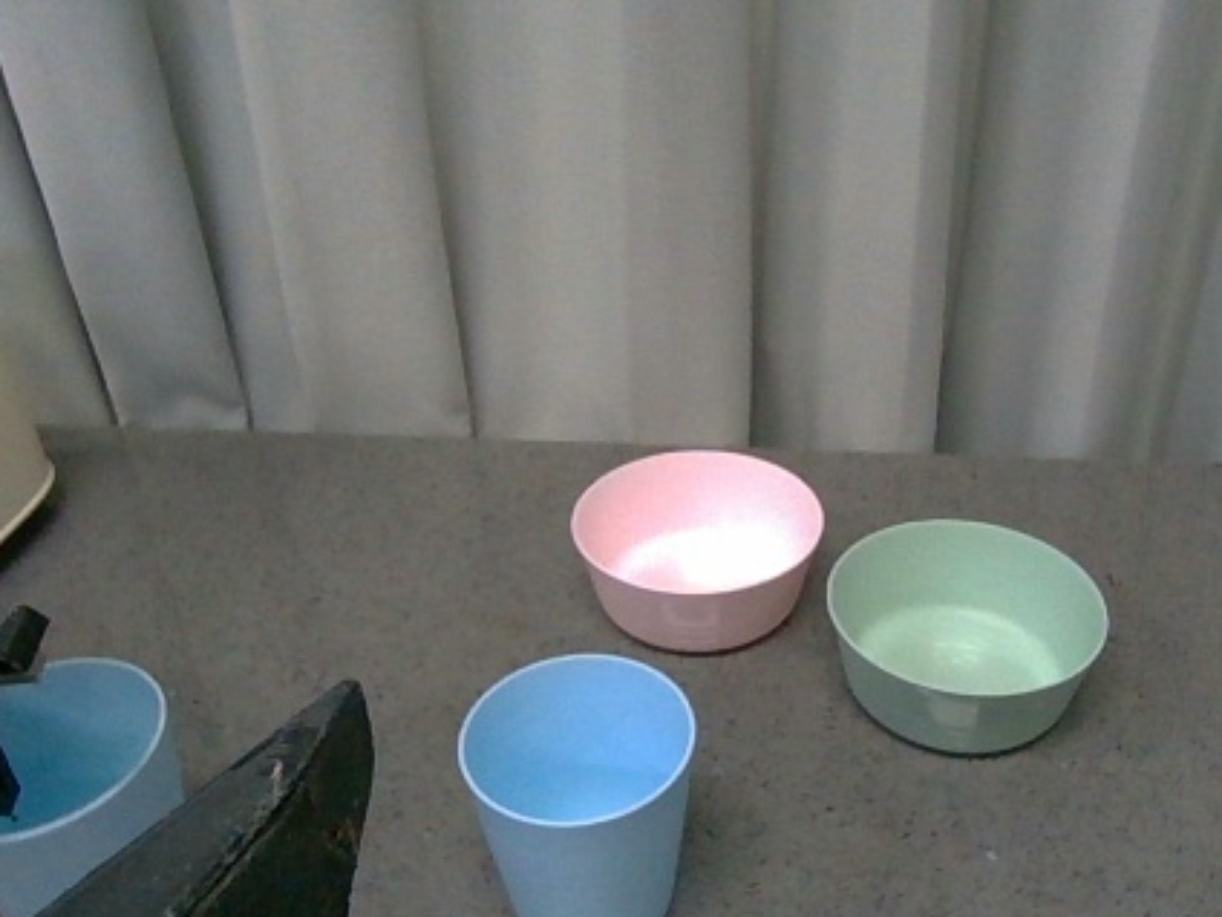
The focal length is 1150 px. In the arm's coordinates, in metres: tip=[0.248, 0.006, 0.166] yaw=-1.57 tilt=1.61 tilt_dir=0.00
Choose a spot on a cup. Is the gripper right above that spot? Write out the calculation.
Cup: pixel (580, 745)
Going straight down, the gripper lands: below the picture
Error right in the picture ≈ -0.067 m
Error up in the picture ≈ 0.243 m
Picture right, in the arm's axes = (cos(yaw), sin(yaw)) = (cos(-1.57), sin(-1.57)) = (0.001, -1.000)
Picture up, in the arm's axes = (-sin(yaw), cos(yaw)) = (1.000, 0.001)
Move = error right × picture right + error up × picture up = -0.067 × (0.001, -1.000) + 0.243 × (1.000, 0.001) = (0.243, 0.067) m
New position = tip + move = (0.248, 0.006) + (0.243, 0.067) = (0.491, 0.073) m
Length of the move = √(0.243² + 0.067²) = 0.252 m
Lined up (within 0.02 m)? 0.252 ≥ 0.02, so no
